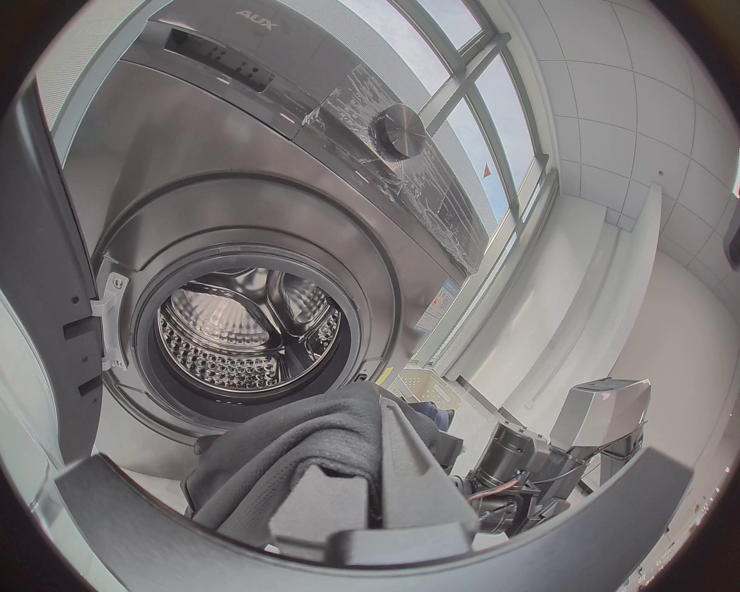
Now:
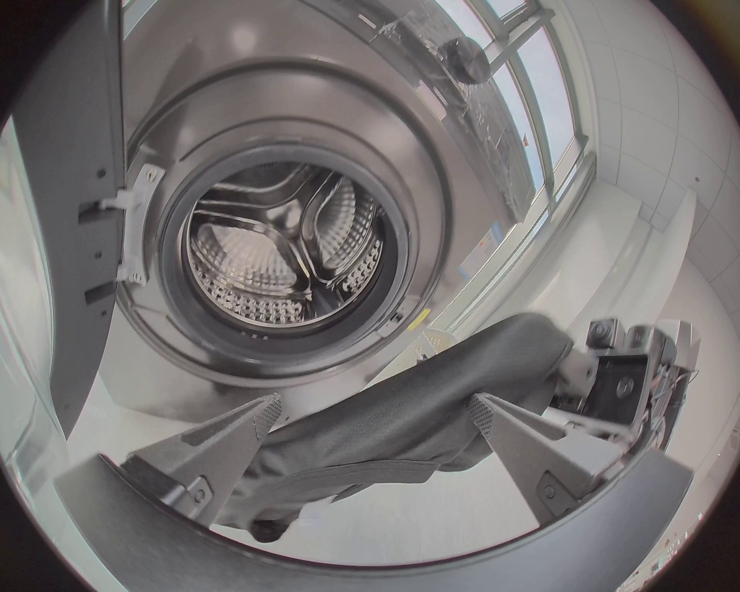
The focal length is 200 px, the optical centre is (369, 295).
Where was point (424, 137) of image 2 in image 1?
[359, 223]
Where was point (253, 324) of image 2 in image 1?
[227, 391]
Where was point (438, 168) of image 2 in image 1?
[378, 248]
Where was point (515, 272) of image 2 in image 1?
[489, 297]
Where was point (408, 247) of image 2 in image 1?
[359, 320]
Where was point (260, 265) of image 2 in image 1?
[233, 323]
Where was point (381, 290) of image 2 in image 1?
[341, 357]
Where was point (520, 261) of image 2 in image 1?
[494, 286]
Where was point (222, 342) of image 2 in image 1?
[196, 414]
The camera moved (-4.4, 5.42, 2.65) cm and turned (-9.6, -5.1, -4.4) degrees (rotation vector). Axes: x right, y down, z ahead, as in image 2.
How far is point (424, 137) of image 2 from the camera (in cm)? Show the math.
In image 1: (359, 223)
Lens distortion: too large to triangulate
Depth ~ 17.9 cm
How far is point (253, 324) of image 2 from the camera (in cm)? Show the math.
In image 1: (227, 391)
Lens distortion: too large to triangulate
Depth ~ 33.3 cm
